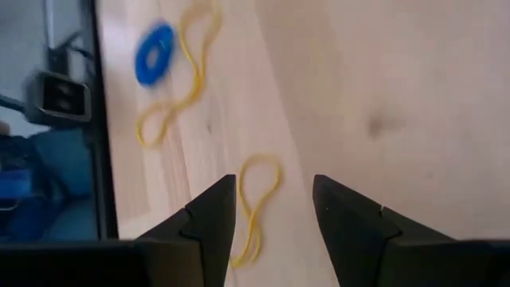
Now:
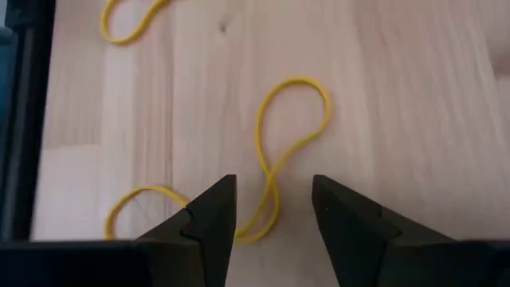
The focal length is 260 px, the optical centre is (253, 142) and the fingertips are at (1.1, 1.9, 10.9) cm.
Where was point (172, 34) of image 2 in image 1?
[180, 136]
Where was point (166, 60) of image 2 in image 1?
[179, 154]
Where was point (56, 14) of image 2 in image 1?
[110, 133]
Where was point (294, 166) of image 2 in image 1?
[265, 211]
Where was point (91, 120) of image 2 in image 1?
[142, 200]
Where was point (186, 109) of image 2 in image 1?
[196, 185]
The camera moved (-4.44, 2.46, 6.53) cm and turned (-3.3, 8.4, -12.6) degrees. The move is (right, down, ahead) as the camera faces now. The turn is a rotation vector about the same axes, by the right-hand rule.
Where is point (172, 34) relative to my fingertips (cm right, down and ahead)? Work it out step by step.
Same point in image 1: (180, 136)
Lens distortion: small
Corrected for the turn = (180, 136) rotated by (3.3, -8.4, 12.6) degrees = (142, 99)
Disparity in y = 99 − 34 = 65 px
Pixels from centre = 99 − 142 = -43 px
Depth = (focal length × move down − pixels from centre × move ahead) / disparity = (260 × 2.46 − (-43) × 6.53) / 65 = (639.6 − (-280.79)) / 65 = 920.39 / 65 = 14.2 cm
Right of the camera = (x − centre x) × depth / focal length = (172 − 253) × 14.2 / 260 = -4.4 cm
Down from the camera = (y − centre y) × depth / focal length = (34 − 142) × 14.2 / 260 = -5.9 cm
Offset = (right, down, depth) − fingertips = (-4.4, -5.9, 14.2) − (1.1, 1.9, 10.9) = (-5.5, -7.8, 3.3) cm
Between the fingers? no
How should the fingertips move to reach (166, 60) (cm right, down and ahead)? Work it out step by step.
Same point in image 1: (179, 154)
Lens distortion: small
Corrected for the turn = (179, 154) rotated by (3.3, -8.4, 12.6) degrees = (137, 118)
Disparity in y = 118 − 60 = 58 px
Pixels from centre = 118 − 142 = -24 px
Depth = (focal length × move down − pixels from centre × move ahead) / disparity = (260 × 2.46 − (-24) × 6.53) / 58 = (639.6 − (-156.72)) / 58 = 796.32 / 58 = 13.7 cm
Right of the camera = (x − centre x) × depth / focal length = (166 − 253) × 13.7 / 260 = -4.6 cm
Down from the camera = (y − centre y) × depth / focal length = (60 − 142) × 13.7 / 260 = -4.3 cm
Offset = (right, down, depth) − fingertips = (-4.6, -4.3, 13.7) − (1.1, 1.9, 10.9) = (-5.7, -6.2, 2.8) cm
Between the fingers? no
